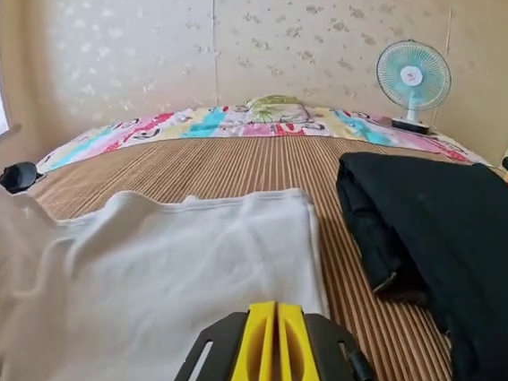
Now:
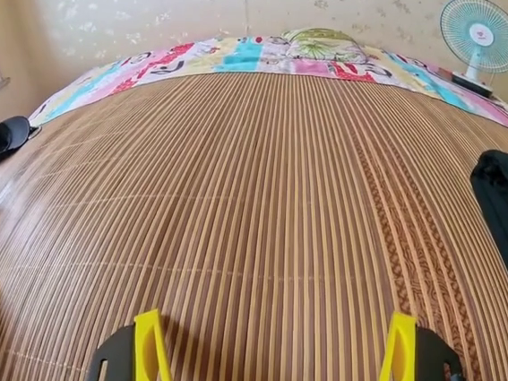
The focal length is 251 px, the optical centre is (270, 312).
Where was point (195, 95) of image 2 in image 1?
[158, 156]
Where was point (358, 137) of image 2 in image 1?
[256, 173]
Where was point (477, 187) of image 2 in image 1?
[339, 187]
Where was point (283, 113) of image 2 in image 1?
[211, 164]
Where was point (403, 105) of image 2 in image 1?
[315, 148]
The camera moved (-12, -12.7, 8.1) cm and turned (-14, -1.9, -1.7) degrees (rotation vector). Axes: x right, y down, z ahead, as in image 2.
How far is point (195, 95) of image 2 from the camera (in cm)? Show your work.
In image 1: (158, 156)
Lens distortion: too large to triangulate
Depth ≈ 35.6 cm
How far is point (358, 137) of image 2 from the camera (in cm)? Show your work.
In image 1: (256, 173)
Lens distortion: too large to triangulate
Depth ≈ 27.3 cm
